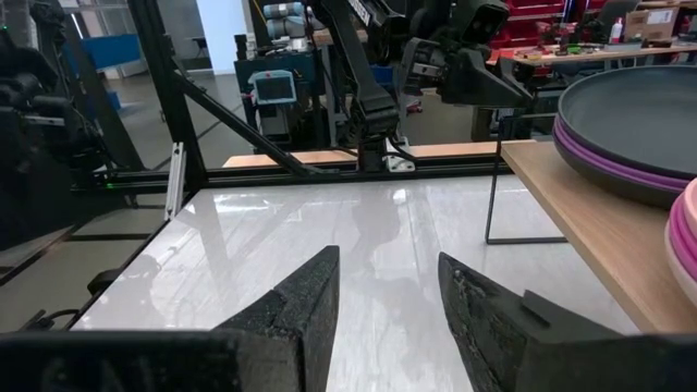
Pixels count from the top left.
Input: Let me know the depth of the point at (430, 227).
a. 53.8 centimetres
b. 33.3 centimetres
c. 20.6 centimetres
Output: a.
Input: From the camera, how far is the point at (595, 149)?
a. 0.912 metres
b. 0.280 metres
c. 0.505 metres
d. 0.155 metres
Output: b.
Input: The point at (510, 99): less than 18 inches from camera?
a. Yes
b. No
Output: a.
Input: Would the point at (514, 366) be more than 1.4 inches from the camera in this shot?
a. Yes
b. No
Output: a.
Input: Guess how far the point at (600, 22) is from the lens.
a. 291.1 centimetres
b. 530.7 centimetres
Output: a.
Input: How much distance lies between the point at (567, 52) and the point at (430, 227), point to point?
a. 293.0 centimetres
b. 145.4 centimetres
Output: a.
